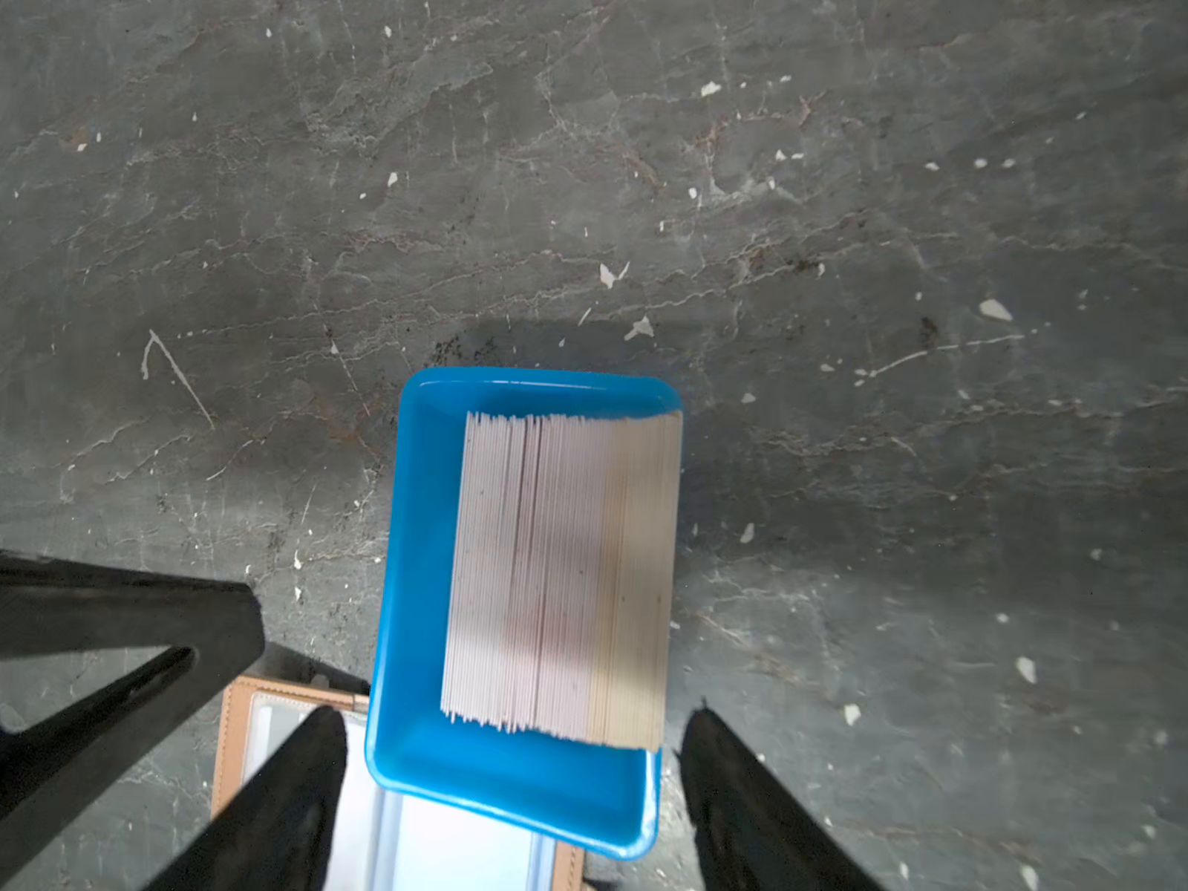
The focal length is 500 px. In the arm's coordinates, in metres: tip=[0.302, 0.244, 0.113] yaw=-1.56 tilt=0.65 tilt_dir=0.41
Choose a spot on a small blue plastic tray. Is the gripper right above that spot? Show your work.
Small blue plastic tray: pixel (573, 790)
Where the gripper would land: (574, 658)
Offset right in the image ≈ -0.005 m
Offset up in the image ≈ -0.045 m
Image right, in the arm's axes = (cos(yaw), sin(yaw)) = (cos(-1.56), sin(-1.56)) = (0.011, -1.000)
Image up, in the arm's axes = (-sin(yaw), cos(yaw)) = (1.000, 0.011)
Move = offset right * image right + offset up * image up = -0.005 * (0.011, -1.000) + (-0.045) * (1.000, 0.011) = (-0.045, 0.005) m
Goal = tip + move = (0.302, 0.244) + (-0.045, 0.005) = (0.257, 0.249) m
Distance to move = sqrt((-0.045)^2 + 0.005^2) = 0.045 m
Lined up (within 0.02 m)? 0.045 >= 0.02, so no
